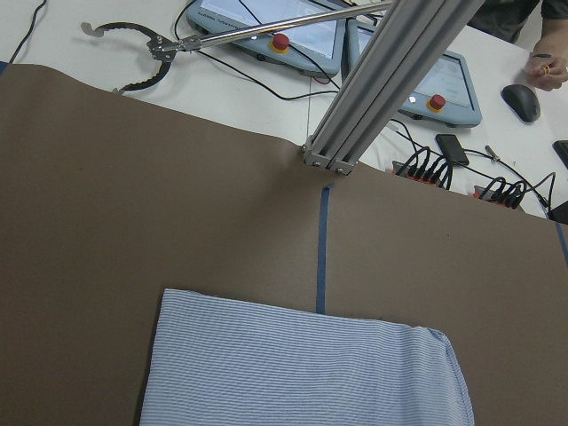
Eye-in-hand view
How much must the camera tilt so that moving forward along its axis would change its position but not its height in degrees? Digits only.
55
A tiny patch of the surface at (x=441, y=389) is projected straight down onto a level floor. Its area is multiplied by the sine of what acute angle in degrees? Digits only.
69
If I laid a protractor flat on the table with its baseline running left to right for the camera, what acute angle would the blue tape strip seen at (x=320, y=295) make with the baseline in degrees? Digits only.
84
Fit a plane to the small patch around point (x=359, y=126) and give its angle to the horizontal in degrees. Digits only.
88
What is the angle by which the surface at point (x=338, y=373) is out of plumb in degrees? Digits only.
89
